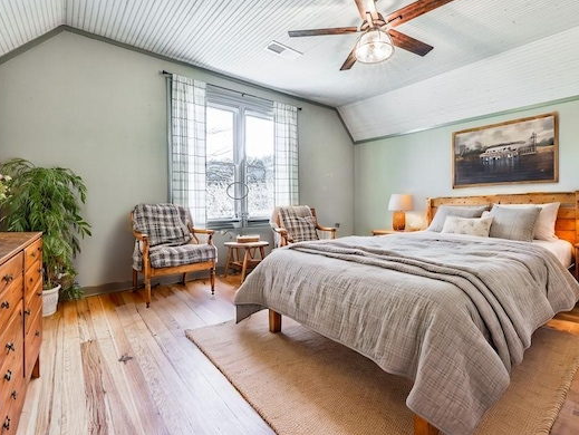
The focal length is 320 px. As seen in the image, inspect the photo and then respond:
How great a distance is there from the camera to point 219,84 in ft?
14.1

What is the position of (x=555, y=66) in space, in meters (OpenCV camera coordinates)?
(2.75, -1.56, 3.14)

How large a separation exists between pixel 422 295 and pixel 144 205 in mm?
3184

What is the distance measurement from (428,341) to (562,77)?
11.8ft

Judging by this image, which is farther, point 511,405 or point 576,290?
point 576,290

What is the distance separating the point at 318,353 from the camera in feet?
6.84

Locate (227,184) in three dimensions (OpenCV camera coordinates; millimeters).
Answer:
(-847, -451, 4505)

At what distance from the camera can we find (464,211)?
11.8 feet

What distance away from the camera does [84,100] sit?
3.48 metres

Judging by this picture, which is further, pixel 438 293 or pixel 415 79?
pixel 415 79

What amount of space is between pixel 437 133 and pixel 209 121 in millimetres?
3177

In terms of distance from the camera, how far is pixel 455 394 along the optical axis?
116 cm

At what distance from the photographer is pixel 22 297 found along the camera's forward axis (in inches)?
62.6

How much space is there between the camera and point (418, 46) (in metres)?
2.57

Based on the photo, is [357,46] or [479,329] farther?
[357,46]

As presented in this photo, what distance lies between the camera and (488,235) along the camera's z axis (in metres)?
3.13

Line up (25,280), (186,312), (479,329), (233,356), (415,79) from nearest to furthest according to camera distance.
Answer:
(479,329), (25,280), (233,356), (186,312), (415,79)

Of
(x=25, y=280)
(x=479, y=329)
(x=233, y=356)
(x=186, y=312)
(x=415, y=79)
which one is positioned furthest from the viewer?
(x=415, y=79)

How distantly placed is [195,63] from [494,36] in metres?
3.31

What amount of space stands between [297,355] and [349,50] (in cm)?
312

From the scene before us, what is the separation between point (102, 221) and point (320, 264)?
8.89 ft

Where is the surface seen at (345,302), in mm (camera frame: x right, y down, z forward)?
(301, 453, 1670)

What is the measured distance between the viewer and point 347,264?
1928mm
